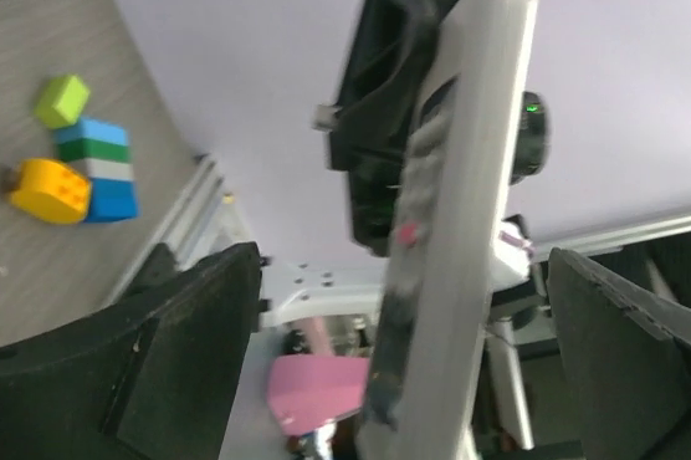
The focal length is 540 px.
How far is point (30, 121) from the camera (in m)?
0.490
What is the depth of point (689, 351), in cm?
7.3
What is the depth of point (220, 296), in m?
0.117
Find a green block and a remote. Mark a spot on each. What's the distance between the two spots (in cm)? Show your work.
Green block: at (62, 100), depth ≈ 50.2 cm
Remote: at (450, 221), depth ≈ 12.3 cm
Gap in the image plane ≈ 34.9 cm
Depth gap = 50.2 - 12.3 = 37.9 cm
Distance = sqrt(gap in the image plane^2 + depth gap^2) = sqrt(34.9^2 + 37.9^2) = 51.5 cm
